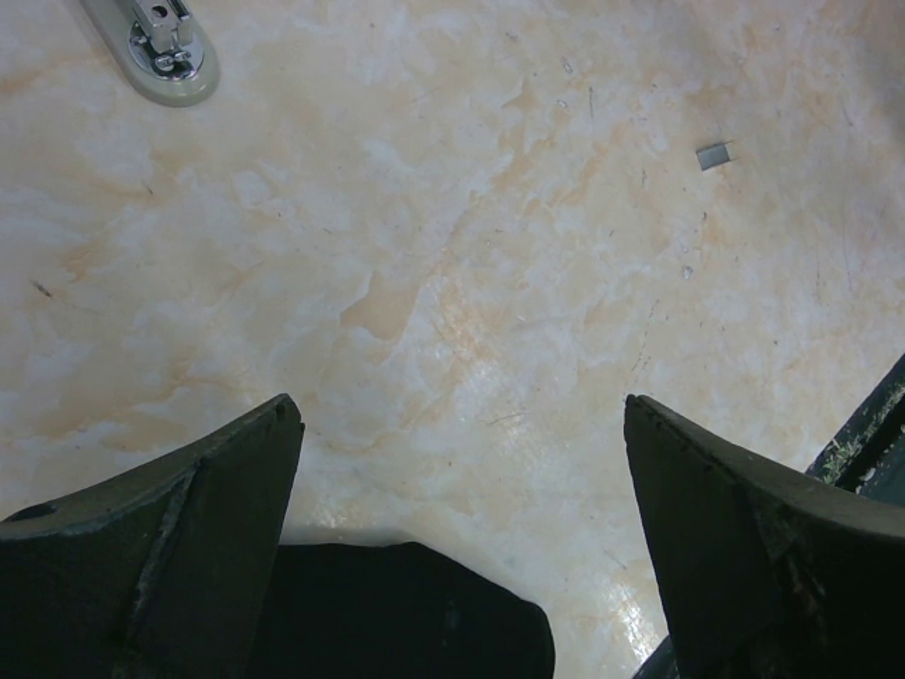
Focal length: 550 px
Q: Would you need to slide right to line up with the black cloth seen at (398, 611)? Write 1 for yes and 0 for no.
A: 0
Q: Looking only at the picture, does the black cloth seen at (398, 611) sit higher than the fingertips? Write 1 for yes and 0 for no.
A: 0
